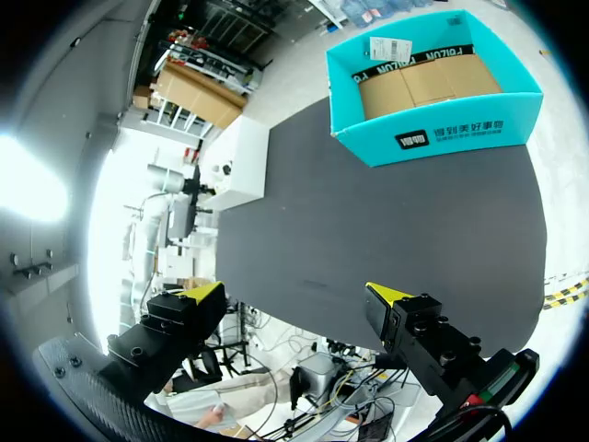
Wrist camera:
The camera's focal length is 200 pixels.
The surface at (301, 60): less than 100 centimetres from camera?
Nope.
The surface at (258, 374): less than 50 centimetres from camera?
Nope.
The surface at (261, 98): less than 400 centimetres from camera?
Yep.
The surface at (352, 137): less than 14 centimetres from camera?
Nope.
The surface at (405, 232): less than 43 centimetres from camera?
Yep.
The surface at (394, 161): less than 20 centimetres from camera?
Nope.
